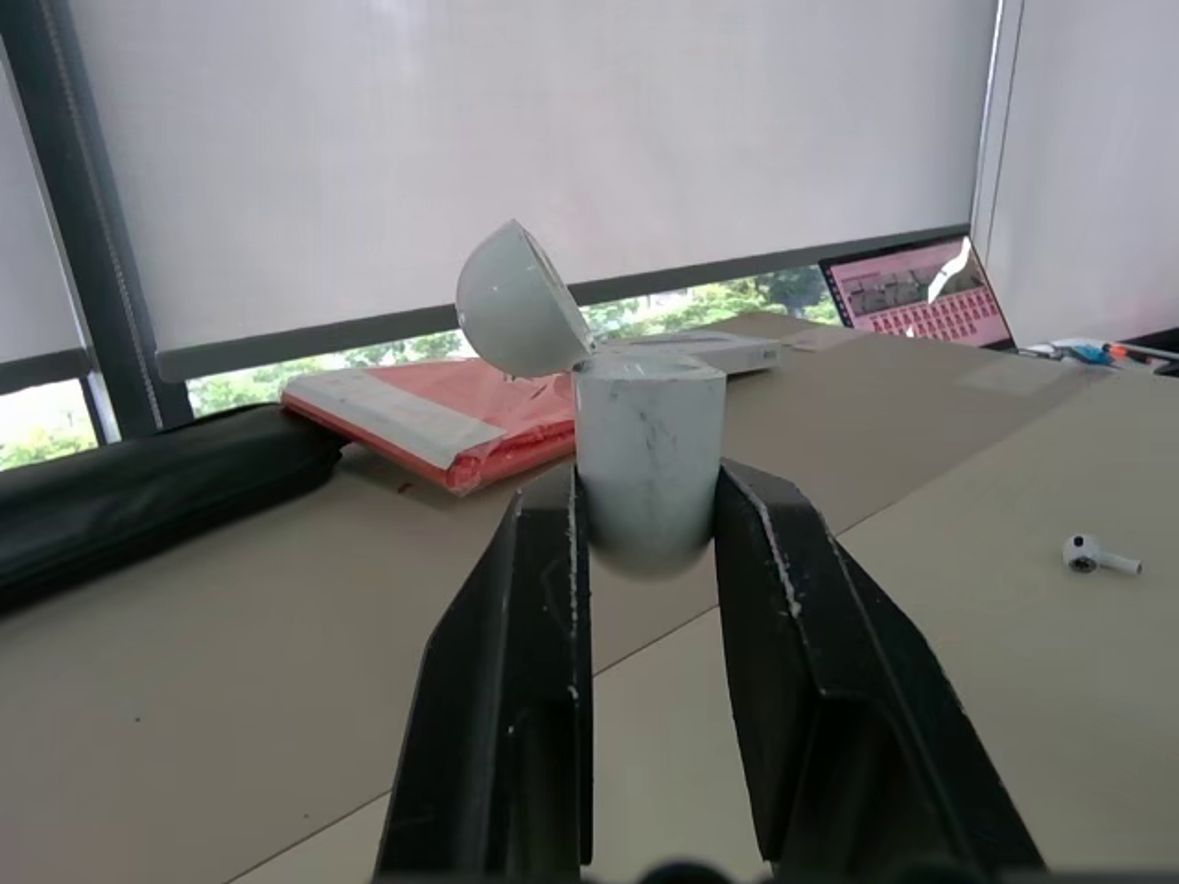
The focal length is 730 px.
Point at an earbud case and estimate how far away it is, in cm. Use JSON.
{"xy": [645, 461], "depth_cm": 8.9}
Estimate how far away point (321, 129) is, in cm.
66.3
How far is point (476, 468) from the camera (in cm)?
39.8
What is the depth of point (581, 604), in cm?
6.7
